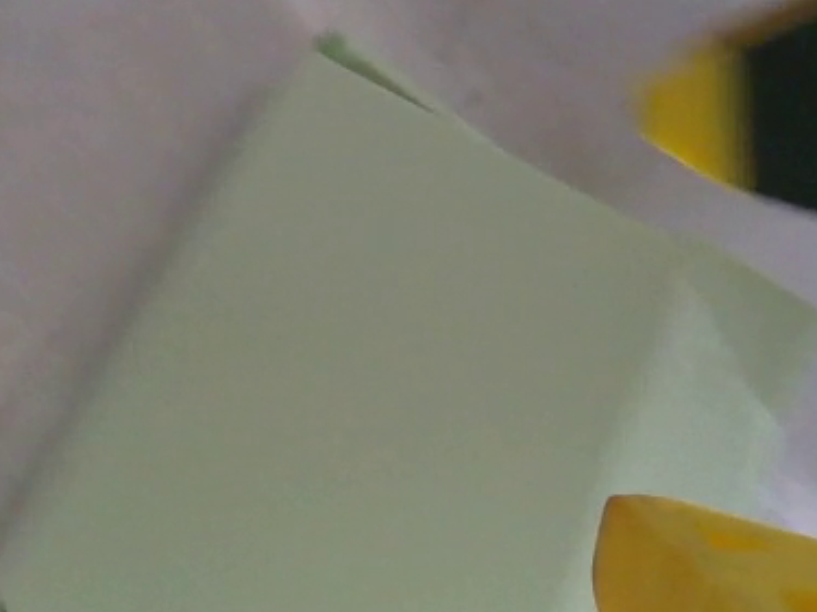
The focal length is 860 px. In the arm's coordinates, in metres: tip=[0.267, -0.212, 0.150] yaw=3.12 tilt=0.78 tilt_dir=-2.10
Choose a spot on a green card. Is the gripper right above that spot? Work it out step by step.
Green card: at (543, 349)
Going straight down, the gripper lands at: (52, 467)
Gap right in the picture: about 0.089 m
Gap up in the picture: about 0.026 m
Picture right, in the arm's axes = (cos(yaw), sin(yaw)) = (cos(3.12), sin(3.12)) = (-1.000, 0.022)
Picture up, in the arm's axes = (-sin(yaw), cos(yaw)) = (-0.022, -1.000)
Move = gap right * picture right + gap up * picture up = 0.089 * (-1.000, 0.022) + 0.026 * (-0.022, -1.000) = (-0.090, -0.024) m
New position = tip + move = (0.267, -0.212) + (-0.090, -0.024) = (0.177, -0.236) m
Distance to move = sqrt((-0.090)^2 + (-0.024)^2) = 0.093 m
Lined up (within 0.02 m)? 0.093 >= 0.02, so no
